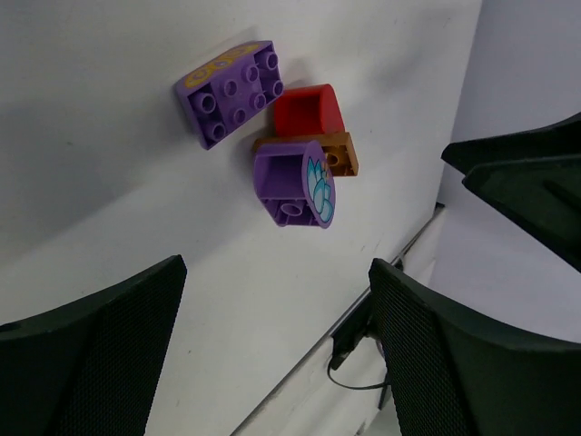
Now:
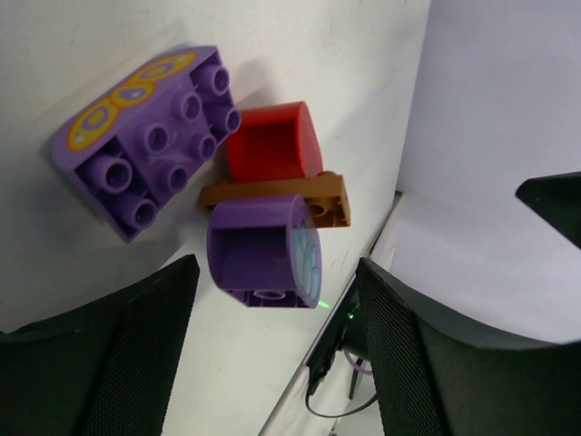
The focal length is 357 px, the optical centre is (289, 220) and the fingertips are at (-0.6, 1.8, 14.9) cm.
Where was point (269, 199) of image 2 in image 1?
[295, 141]
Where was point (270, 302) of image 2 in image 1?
[292, 219]
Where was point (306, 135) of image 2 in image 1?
[328, 106]
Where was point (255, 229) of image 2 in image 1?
[284, 159]
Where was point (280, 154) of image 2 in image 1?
[309, 118]
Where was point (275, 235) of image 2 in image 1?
[296, 163]
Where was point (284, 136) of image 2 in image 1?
[312, 106]
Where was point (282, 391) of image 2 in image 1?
[305, 352]
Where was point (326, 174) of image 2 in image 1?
[339, 132]
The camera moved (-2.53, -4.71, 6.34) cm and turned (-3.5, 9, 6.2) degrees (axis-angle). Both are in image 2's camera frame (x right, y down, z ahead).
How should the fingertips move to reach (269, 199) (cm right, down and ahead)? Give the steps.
Same point in image 1: (295, 141)
Lens distortion: small
Without the rotation = (295, 141) rotated by (3.5, -9, -6.2) degrees = (228, 120)
Parallax in y = 120 - 199 = -79 px
Pixels from centre = 120 - 220 = -100 px
Depth = (focal length * move down - pixels from centre * move ahead) / parallax = (357 * (-4.71) - (-100) * 6.34) / (-79) = (-1681.47 - (-634)) / (-79) = -1047.47 / (-79) = 13.3 cm
Right of the camera = (x - centre x) * depth / focal length = (269 - 289) * 13.3 / 357 = -0.7 cm
Down from the camera = (y - centre y) * depth / focal length = (199 - 220) * 13.3 / 357 = -0.8 cm
From the fingertips = (right, down, depth) - fingertips = (-0.7, -0.8, 13.3) - (-0.6, 1.8, 14.9) = (-0.1, -2.6, -1.6) cm
Between the fingers? no
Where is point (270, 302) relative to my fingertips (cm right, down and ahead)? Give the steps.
Same point in image 1: (292, 219)
Lens distortion: small
Without the rotation = (292, 219) rotated by (3.5, -9, -6.2) degrees = (234, 200)
Parallax in y = 200 - 302 = -102 px
Pixels from centre = 200 - 220 = -20 px
Depth = (focal length * move down - pixels from centre * move ahead) / parallax = (357 * (-4.71) - (-20) * 6.34) / (-102) = (-1681.47 - (-126.8)) / (-102) = -1554.67 / (-102) = 15.2 cm
Right of the camera = (x - centre x) * depth / focal length = (270 - 289) * 15.2 / 357 = -0.8 cm
Down from the camera = (y - centre y) * depth / focal length = (302 - 220) * 15.2 / 357 = 3.5 cm
From the fingertips = (right, down, depth) - fingertips = (-0.8, 3.5, 15.2) - (-0.6, 1.8, 14.9) = (-0.2, 1.7, 0.3) cm
Between the fingers? maybe
